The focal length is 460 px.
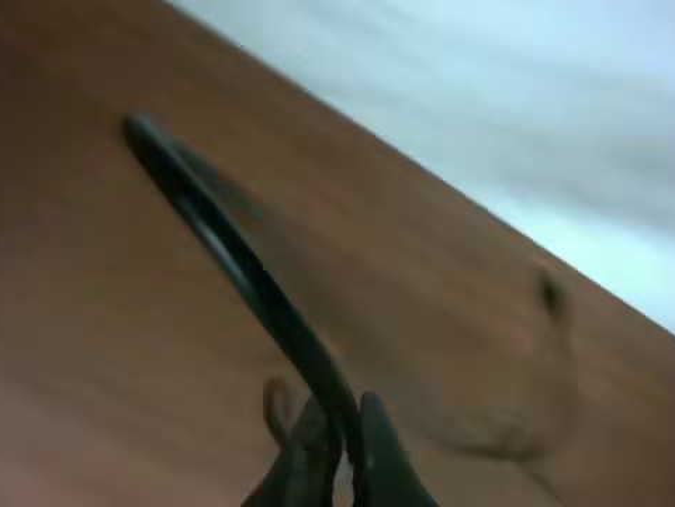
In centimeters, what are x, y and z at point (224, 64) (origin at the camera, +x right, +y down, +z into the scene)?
(-13.4, -22.4, 54.6)

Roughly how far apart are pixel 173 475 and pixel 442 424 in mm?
288

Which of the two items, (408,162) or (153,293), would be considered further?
(408,162)

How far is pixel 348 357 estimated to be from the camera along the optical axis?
1.657 feet

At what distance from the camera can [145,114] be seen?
503 mm

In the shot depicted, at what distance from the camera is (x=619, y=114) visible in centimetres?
38.6

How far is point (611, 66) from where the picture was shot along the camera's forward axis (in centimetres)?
35.2

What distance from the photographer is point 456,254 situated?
58.0 centimetres

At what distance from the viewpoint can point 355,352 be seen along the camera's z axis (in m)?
0.509

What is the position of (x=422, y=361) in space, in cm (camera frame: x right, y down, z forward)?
(10.0, 12.6, 53.0)

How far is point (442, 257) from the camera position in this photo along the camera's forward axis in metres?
0.573

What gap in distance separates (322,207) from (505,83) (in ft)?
0.775

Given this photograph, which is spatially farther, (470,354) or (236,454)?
(470,354)

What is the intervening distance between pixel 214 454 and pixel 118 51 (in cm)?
44.0

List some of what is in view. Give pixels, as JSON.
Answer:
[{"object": "black cable", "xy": [227, 247]}]

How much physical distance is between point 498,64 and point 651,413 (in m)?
0.537

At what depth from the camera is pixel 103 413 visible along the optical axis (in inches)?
16.65

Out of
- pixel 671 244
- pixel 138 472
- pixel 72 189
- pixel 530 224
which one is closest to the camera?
pixel 138 472
